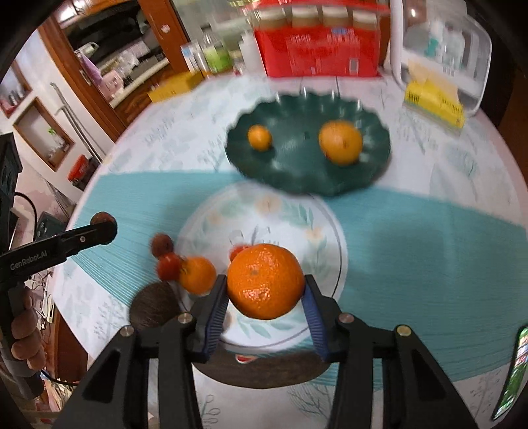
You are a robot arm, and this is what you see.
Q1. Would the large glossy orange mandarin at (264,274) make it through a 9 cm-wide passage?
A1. Yep

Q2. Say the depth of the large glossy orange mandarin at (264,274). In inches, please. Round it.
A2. 4 in

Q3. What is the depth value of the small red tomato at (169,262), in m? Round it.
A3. 0.20 m

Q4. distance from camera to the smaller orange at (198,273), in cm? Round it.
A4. 18 cm

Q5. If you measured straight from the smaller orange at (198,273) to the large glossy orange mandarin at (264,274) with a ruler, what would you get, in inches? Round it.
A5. 4 in

